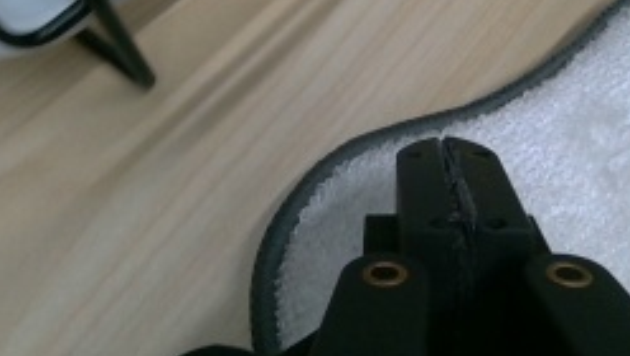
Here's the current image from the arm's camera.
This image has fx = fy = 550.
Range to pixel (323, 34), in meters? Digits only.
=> 0.15
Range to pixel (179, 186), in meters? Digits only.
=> 0.14
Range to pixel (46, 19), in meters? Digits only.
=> 0.11
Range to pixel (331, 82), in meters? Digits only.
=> 0.14
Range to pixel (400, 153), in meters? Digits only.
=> 0.10
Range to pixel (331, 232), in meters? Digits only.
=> 0.11
